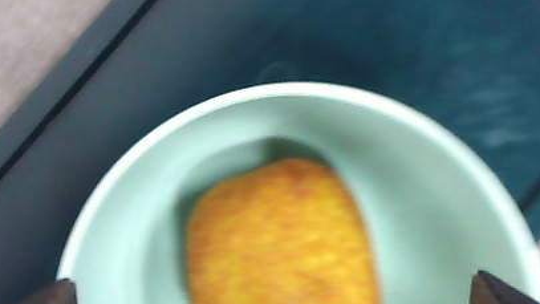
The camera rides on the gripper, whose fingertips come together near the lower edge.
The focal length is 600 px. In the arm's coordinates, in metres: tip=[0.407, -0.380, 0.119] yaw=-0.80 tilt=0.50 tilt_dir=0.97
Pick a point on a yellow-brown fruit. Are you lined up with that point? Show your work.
Yellow-brown fruit: pixel (283, 286)
Where the gripper would land: (296, 276)
Offset right in the image ≈ -0.003 m
Offset up in the image ≈ -0.003 m
Image right, in the arm's axes = (cos(yaw), sin(yaw)) = (cos(-0.80), sin(-0.80)) = (0.697, -0.717)
Image up, in the arm's axes = (-sin(yaw), cos(yaw)) = (0.717, 0.697)
Move = offset right × image right + offset up × image up = -0.003 × (0.697, -0.717) + (-0.003) × (0.717, 0.697) = (-0.004, 0.000) m
New position = tip + move = (0.407, -0.380) + (-0.004, 0.000) = (0.403, -0.380) m
Length of the move = √((-0.004)² + 0.000²) = 0.004 m
Lined up (within 0.02 m)? 0.004 < 0.02, so yes
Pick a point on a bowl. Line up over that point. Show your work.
Bowl: pixel (439, 226)
Where the gripper would land: (296, 276)
Offset right in the image ≈ 0.040 m
Offset up in the image ≈ 0.013 m
Image right, in the arm's axes = (cos(yaw), sin(yaw)) = (cos(-0.80), sin(-0.80)) = (0.697, -0.717)
Image up, in the arm's axes = (-sin(yaw), cos(yaw)) = (0.717, 0.697)
Move = offset right × image right + offset up × image up = 0.040 × (0.697, -0.717) + 0.013 × (0.717, 0.697) = (0.037, -0.020) m
New position = tip + move = (0.407, -0.380) + (0.037, -0.020) = (0.444, -0.400) m
Length of the move = √(0.037² + (-0.020)²) = 0.042 m
Lined up to begin with (within 0.02 m)? 0.042 ≥ 0.02, so no
